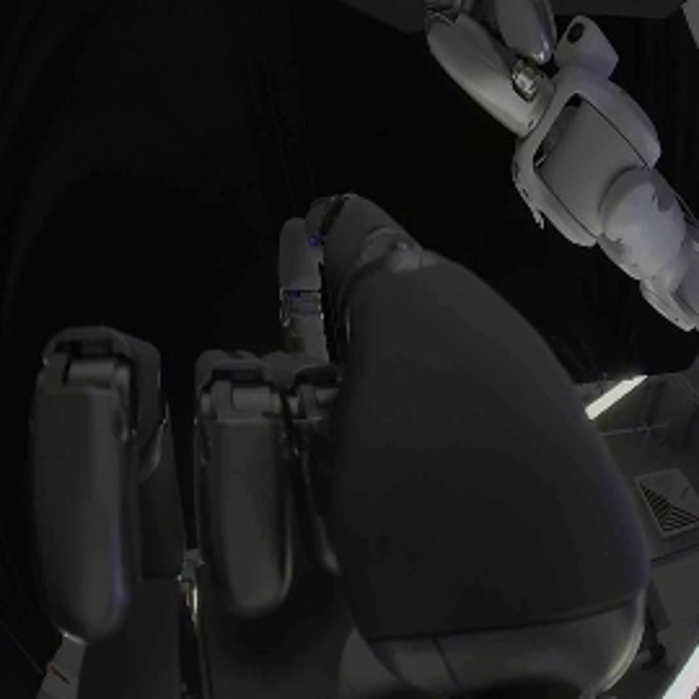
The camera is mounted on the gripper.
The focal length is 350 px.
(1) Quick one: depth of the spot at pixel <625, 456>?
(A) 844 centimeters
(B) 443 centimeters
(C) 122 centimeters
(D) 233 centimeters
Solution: D
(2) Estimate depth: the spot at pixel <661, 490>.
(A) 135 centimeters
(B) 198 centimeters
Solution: B
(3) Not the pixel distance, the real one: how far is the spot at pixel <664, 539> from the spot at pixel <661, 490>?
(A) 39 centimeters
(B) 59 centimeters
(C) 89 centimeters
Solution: A
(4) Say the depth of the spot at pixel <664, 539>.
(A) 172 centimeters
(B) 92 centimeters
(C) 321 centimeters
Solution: A
